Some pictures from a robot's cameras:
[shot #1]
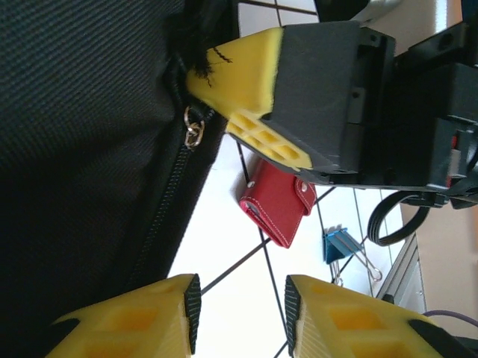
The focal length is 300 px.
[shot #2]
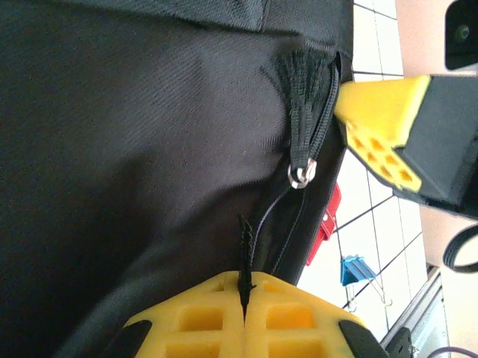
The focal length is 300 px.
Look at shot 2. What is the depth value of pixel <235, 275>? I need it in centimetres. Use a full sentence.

Pixel <235, 275> is at a depth of 8.8 cm.

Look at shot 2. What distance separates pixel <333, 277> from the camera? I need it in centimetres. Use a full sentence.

By my estimate, pixel <333, 277> is 36.4 cm from the camera.

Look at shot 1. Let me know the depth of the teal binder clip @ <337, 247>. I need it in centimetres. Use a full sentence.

The teal binder clip @ <337, 247> lies at roughly 32.5 cm from the camera.

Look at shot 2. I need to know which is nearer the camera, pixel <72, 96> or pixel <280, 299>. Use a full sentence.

Of pixel <72, 96> and pixel <280, 299>, the one in front from the camera's view is pixel <280, 299>.

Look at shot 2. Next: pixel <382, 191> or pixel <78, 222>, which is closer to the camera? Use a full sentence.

Of pixel <382, 191> and pixel <78, 222>, the one in front from the camera's view is pixel <78, 222>.

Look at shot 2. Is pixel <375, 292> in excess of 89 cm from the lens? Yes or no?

no

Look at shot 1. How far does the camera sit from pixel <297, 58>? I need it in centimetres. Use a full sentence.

The camera is separated from pixel <297, 58> by 10.8 cm.

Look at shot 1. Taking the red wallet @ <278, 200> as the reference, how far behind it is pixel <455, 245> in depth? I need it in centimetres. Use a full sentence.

Along the optical axis, pixel <455, 245> is offset behind the red wallet @ <278, 200> by 33.7 cm.

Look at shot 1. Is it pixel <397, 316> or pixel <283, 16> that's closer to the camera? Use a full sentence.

Looking at pixel <397, 316> and pixel <283, 16>, what sits nearer the lens is pixel <397, 316>.

